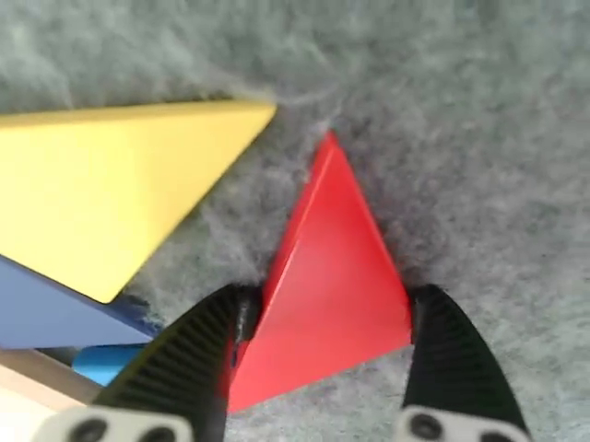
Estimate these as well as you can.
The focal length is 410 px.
farther object (point (422, 238) | point (10, 63)) = point (422, 238)
point (280, 163) depth = 4.1 inches
range to point (206, 306) = 4.4 inches
sensor-to-point (526, 82) distance = 3.6 inches
camera range to point (194, 151) = 3.7 inches
distance from camera to point (478, 75) = 3.5 inches
direct distance point (280, 163)–point (526, 82) = 2.3 inches
real distance point (422, 238) to point (478, 75) = 1.7 inches
